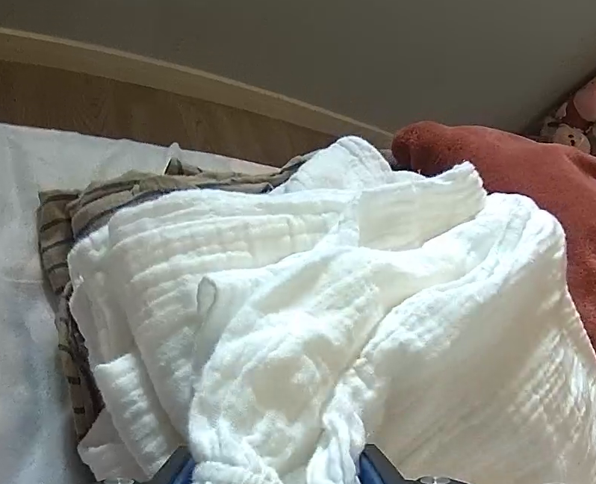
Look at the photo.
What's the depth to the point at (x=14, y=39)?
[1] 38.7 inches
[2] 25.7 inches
[1] 38.7 inches
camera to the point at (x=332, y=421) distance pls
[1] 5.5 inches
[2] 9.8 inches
[1] 5.5 inches
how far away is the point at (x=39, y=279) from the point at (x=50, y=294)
0.4 inches.
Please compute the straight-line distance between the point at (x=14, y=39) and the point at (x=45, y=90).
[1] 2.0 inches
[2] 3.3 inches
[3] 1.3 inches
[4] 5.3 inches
[4] 5.3 inches
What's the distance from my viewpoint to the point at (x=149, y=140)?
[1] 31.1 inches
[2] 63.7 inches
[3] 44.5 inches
[3] 44.5 inches
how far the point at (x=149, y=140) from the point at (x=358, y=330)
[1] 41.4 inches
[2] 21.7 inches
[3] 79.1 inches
[1] 41.4 inches
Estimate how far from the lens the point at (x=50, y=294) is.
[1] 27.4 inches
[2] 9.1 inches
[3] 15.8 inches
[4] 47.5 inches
[2] 9.1 inches
